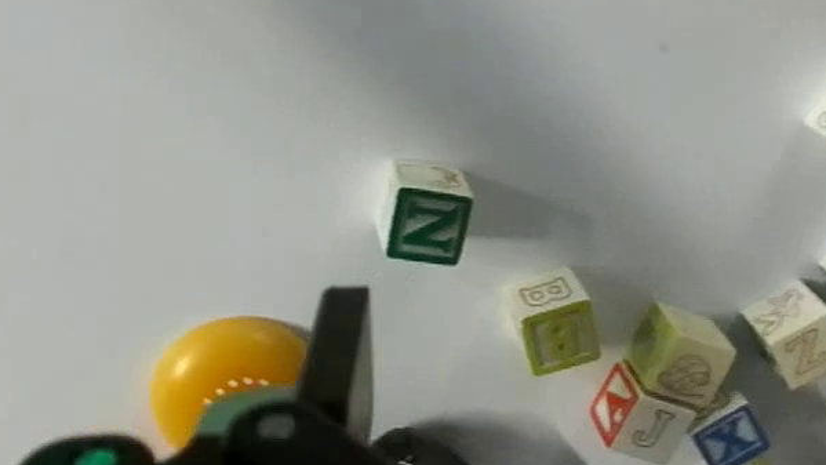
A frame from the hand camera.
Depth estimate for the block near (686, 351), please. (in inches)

I'd say 16.8 in.

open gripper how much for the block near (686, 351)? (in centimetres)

4.3 cm wide.

